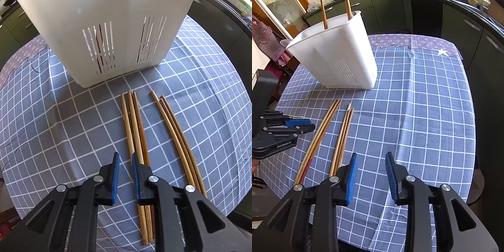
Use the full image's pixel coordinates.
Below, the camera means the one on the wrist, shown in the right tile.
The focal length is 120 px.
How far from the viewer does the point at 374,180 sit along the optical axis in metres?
0.190

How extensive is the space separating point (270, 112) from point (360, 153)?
19.8cm

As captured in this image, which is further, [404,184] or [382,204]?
[382,204]

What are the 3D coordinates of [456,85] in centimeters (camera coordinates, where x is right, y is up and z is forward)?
(17.9, 9.2, 21.7)

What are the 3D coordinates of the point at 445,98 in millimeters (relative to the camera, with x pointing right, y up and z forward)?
(139, 56, 212)

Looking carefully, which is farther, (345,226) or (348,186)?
(345,226)

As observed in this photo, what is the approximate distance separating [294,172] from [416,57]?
42.1 centimetres

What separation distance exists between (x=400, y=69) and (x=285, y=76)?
1621 mm

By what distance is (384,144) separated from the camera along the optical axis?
0.208 metres

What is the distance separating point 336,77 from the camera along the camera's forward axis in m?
0.224

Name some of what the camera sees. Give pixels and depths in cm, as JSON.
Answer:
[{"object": "kitchen table", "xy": [429, 116], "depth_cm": 20.8}]

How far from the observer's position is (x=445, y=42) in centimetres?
26.9

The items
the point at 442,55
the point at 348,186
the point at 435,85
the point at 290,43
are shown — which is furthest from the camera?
the point at 442,55

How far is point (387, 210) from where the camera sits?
0.547 ft

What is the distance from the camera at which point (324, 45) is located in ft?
0.447

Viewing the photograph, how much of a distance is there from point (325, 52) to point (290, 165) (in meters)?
0.273

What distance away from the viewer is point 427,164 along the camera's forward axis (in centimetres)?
18.2

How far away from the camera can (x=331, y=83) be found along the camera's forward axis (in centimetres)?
25.0
